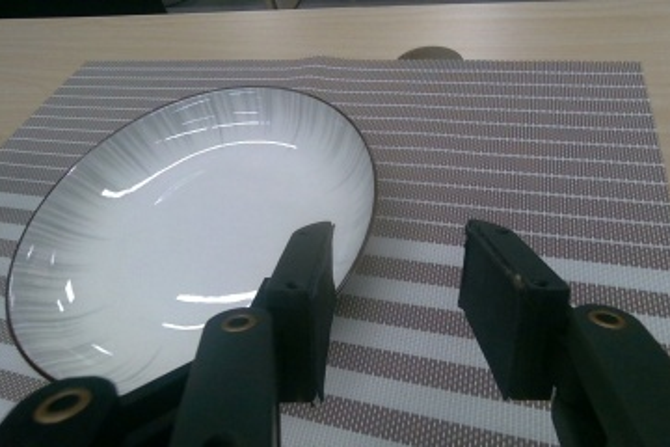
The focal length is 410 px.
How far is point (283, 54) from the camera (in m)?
0.327
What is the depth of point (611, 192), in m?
0.205
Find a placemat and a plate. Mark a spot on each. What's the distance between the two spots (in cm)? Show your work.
Placemat: pixel (527, 140), depth ~ 23.3 cm
Plate: pixel (192, 224), depth ~ 23.4 cm
Gap in the image plane ~ 20.0 cm
Depth gap = 23.4 - 23.3 = 0.1 cm
Total distance = sqrt(gap in the image plane**2 + depth gap**2) = sqrt(20.0**2 + 0.1**2) = 20.0 cm
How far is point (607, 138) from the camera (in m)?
0.225
